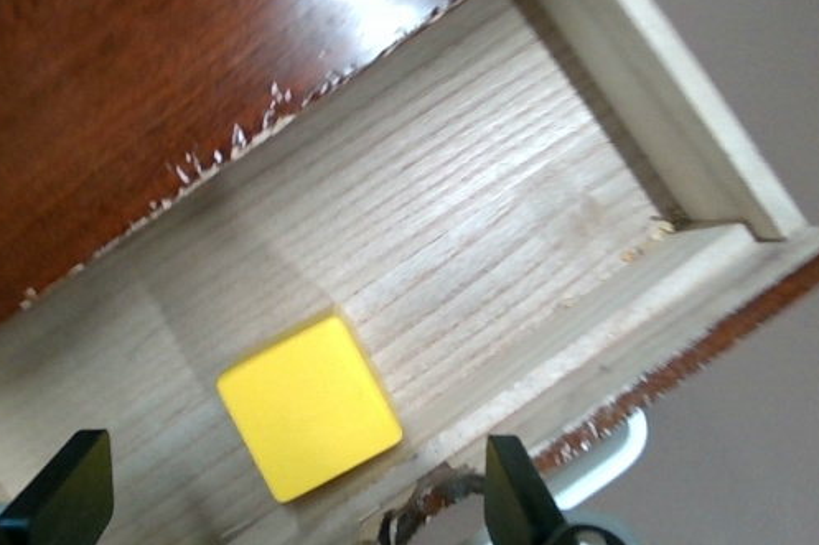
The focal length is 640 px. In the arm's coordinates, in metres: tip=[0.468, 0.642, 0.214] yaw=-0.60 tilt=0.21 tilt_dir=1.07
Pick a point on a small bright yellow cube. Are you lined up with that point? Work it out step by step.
Small bright yellow cube: pixel (307, 405)
Where the gripper would land: (317, 407)
Gap right in the picture ≈ -0.004 m
Gap up in the picture ≈ 0.000 m
Picture right, in the arm's axes = (cos(yaw), sin(yaw)) = (cos(-0.60), sin(-0.60)) = (0.825, -0.565)
Picture up, in the arm's axes = (-sin(yaw), cos(yaw)) = (0.565, 0.825)
Move = gap right * picture right + gap up * picture up = -0.004 * (0.825, -0.565) + 0.000 * (0.565, 0.825) = (-0.003, 0.002) m
New position = tip + move = (0.468, 0.642) + (-0.003, 0.002) = (0.465, 0.644) m
Distance to move = sqrt((-0.003)^2 + 0.002^2) = 0.004 m
Lined up (within 0.02 m)? 0.004 < 0.02, so yes
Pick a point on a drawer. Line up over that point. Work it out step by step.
Drawer: pixel (538, 214)
Where the gripper would land: (317, 407)
Gap right in the picture ≈ 0.092 m
Gap up in the picture ≈ 0.069 m
Picture right, in the arm's axes = (cos(yaw), sin(yaw)) = (cos(-0.60), sin(-0.60)) = (0.825, -0.565)
Picture up, in the arm's axes = (-sin(yaw), cos(yaw)) = (0.565, 0.825)
Move = gap right * picture right + gap up * picture up = 0.092 * (0.825, -0.565) + 0.069 * (0.565, 0.825) = (0.115, 0.005) m
New position = tip + move = (0.468, 0.642) + (0.115, 0.005) = (0.583, 0.647) m
Distance to move = sqrt(0.115^2 + 0.005^2) = 0.115 m
Lined up already (within 0.02 m)? 0.115 >= 0.02, so no
